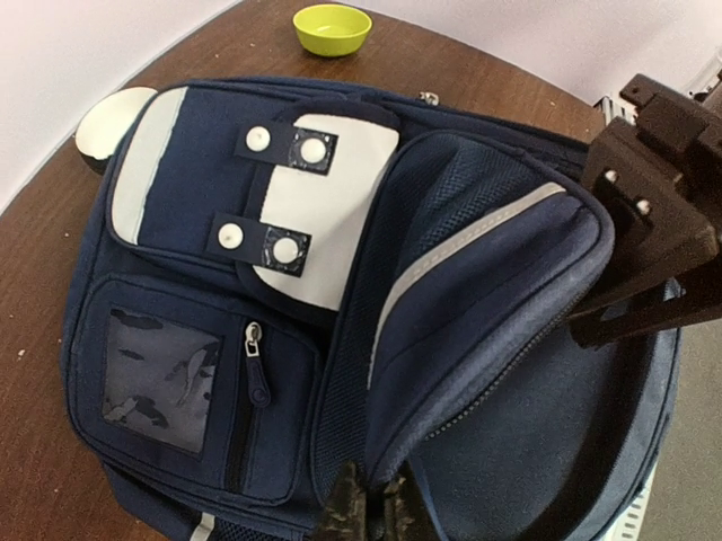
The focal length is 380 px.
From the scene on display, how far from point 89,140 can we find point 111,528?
391 mm

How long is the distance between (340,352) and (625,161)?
145 millimetres

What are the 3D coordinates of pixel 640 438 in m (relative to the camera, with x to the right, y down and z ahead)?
(0.152, 0.089, 0.165)

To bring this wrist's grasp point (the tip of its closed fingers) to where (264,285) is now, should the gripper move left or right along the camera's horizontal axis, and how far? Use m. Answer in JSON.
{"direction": "left", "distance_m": 0.057}

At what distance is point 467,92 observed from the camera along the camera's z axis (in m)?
0.502

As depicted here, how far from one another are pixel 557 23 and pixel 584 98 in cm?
16.1

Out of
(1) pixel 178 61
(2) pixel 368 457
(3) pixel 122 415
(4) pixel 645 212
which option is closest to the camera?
(2) pixel 368 457

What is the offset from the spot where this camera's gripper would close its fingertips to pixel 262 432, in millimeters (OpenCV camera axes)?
(-59, 28, 95)

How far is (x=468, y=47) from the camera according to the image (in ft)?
1.854

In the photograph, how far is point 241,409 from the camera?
19.2cm

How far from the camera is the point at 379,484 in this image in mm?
77

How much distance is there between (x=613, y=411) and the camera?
0.176 meters

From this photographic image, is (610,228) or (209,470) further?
(209,470)

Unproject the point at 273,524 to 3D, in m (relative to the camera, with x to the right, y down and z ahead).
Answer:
(-0.053, 0.134, 0.177)

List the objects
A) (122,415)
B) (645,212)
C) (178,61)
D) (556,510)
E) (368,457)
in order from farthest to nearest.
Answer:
(178,61) → (122,415) → (556,510) → (645,212) → (368,457)

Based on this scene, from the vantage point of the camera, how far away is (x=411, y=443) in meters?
0.081

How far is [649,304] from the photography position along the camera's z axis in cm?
14.1

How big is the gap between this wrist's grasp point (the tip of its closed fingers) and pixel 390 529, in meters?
0.028

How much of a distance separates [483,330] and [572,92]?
28.69 inches

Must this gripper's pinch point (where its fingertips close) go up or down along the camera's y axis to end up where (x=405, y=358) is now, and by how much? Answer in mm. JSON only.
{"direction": "up", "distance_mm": 33}

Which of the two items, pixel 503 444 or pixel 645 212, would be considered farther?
pixel 503 444

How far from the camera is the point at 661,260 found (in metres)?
0.101

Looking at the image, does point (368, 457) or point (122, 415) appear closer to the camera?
point (368, 457)

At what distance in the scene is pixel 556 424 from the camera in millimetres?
182

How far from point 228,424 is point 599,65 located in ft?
2.536

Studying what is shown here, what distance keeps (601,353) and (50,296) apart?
47.4 centimetres

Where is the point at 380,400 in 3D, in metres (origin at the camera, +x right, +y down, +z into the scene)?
(0.003, 0.030, 0.093)
